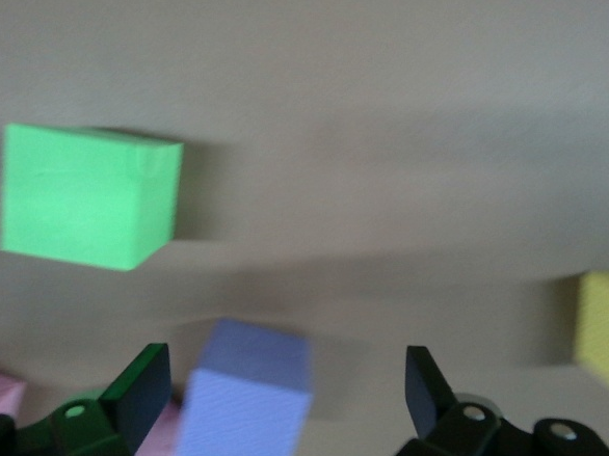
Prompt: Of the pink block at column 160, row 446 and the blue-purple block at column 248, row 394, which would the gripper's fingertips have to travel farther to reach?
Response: the pink block

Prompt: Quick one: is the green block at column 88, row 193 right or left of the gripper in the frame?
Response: left

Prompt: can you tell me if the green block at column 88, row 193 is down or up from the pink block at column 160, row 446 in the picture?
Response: up

